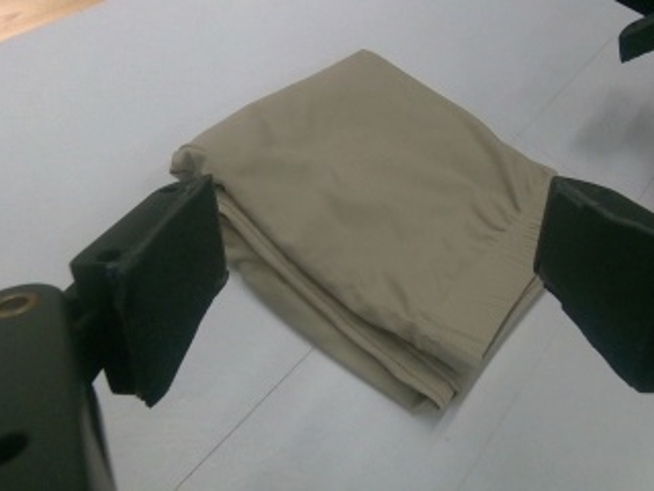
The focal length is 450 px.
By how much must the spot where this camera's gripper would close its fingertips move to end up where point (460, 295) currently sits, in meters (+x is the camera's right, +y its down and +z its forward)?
(0.053, 0.028, 0.097)

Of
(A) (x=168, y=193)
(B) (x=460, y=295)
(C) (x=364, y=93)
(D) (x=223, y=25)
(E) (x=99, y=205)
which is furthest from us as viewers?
(D) (x=223, y=25)

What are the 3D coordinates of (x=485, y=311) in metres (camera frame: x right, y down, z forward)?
(0.072, 0.030, 0.198)

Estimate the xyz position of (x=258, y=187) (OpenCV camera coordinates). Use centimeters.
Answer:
(-3.5, -3.0, 23.1)

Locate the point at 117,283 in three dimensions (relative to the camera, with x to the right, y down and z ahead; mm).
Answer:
(-33, 6, 71)

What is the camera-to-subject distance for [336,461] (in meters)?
0.198

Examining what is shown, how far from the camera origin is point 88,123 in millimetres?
283

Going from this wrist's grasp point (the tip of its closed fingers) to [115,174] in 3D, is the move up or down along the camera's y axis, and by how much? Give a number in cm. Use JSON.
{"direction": "up", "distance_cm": 3.7}

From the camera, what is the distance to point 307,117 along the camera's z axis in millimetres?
274

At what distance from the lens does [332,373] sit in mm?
217

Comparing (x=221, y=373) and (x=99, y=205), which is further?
(x=99, y=205)

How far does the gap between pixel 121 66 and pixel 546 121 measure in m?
0.309

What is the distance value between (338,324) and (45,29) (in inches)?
11.85

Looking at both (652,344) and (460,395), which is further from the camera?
(460,395)

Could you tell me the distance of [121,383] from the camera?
78 mm

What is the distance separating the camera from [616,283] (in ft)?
0.261

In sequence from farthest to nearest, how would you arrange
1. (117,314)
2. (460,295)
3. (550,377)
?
(550,377) > (460,295) > (117,314)

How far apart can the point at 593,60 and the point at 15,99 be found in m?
0.441

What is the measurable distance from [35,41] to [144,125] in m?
0.113

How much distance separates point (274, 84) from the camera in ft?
1.038

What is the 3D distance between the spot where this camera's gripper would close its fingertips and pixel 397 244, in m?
0.127

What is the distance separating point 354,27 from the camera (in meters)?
0.357

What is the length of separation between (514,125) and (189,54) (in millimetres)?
242

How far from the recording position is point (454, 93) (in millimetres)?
330

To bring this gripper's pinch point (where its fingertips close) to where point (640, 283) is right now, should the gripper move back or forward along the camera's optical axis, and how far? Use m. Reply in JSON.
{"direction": "back", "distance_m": 0.033}

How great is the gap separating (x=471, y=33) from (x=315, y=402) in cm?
32.7

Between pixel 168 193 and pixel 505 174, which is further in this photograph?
pixel 505 174
